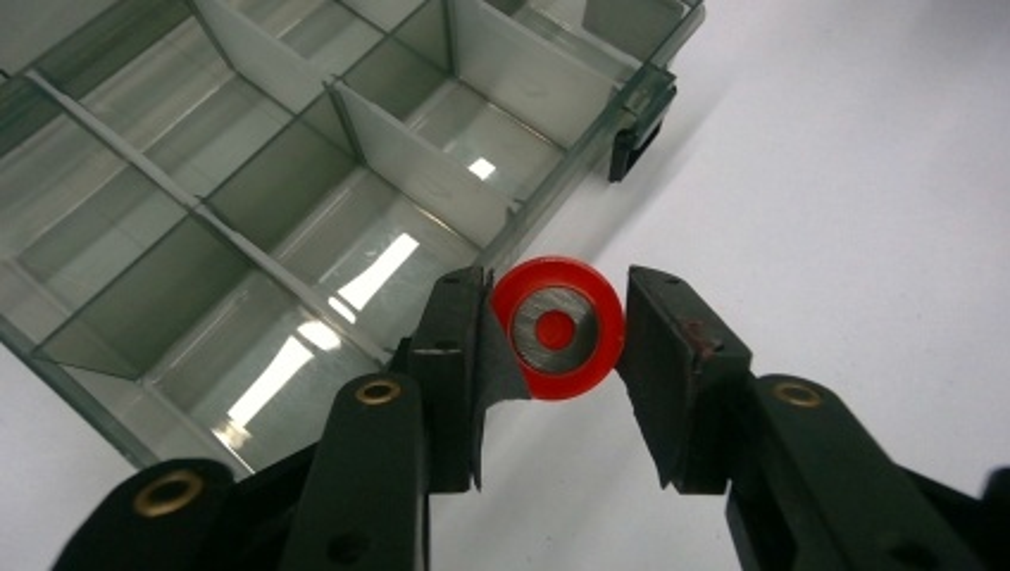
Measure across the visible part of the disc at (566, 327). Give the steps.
Real span ≈ 2.5 cm
Opposite edges: (536, 260), (593, 385)
Apparent span = √((593 − 536)² + (385 − 260)²) = 137 px
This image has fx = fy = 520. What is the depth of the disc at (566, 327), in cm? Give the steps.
Depth = focal length × real span / apparent span = 520 × 2.5 / 137 = 9.5 cm
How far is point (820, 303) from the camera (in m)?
0.171
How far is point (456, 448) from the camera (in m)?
0.071
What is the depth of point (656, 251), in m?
0.174
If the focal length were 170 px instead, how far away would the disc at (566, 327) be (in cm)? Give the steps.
Depth = focal length × real span / apparent span = 170 × 2.5 / 137 = 3.1 cm
